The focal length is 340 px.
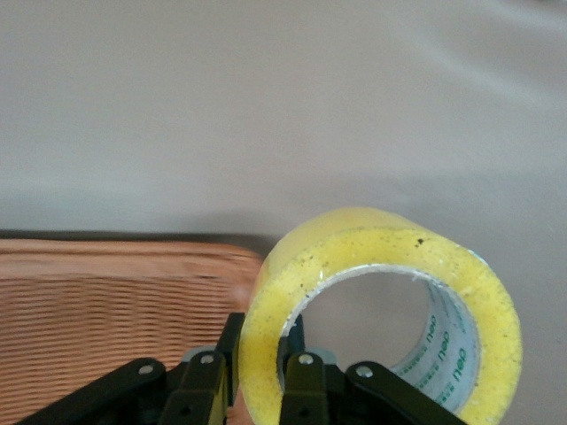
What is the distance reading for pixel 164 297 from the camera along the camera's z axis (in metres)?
0.312

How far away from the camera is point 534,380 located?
0.350m

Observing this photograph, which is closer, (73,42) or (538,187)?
(73,42)

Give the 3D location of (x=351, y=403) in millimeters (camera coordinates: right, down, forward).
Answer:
(20, 59, 107)

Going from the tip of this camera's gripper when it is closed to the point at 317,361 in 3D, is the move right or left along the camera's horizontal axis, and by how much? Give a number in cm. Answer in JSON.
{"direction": "right", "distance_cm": 2.1}

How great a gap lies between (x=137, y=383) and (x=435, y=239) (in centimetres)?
10.9

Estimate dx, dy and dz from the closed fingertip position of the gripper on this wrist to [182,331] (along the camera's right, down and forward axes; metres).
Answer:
(-0.085, 0.044, 0.151)

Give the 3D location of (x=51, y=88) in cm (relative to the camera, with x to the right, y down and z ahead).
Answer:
(-20.6, -11.3, 29.9)

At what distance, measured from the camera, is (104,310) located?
12.18 inches

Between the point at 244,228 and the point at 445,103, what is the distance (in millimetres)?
225

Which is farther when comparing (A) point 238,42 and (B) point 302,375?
(A) point 238,42

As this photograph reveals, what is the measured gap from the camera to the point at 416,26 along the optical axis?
316 millimetres

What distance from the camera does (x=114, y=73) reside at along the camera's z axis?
11.88 inches

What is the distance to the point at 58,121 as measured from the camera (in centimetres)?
30.2

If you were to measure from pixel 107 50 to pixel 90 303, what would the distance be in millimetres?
226

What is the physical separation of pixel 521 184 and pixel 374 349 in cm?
21.8

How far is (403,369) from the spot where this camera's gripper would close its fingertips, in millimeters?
81

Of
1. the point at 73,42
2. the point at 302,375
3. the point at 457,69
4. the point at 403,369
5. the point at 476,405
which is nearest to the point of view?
the point at 302,375

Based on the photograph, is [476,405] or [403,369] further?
[403,369]

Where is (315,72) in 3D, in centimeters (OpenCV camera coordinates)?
(2.7, -13.2, 31.3)

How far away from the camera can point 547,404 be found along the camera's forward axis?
353 millimetres

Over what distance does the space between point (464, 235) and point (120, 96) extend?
13.69 inches

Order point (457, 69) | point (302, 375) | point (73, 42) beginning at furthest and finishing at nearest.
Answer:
point (457, 69)
point (73, 42)
point (302, 375)

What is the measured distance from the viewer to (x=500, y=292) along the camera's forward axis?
12.5 centimetres

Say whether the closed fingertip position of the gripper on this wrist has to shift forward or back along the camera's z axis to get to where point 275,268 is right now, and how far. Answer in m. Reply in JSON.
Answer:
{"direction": "back", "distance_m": 0.031}

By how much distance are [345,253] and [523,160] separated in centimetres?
30.6

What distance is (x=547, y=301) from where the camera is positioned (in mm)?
346
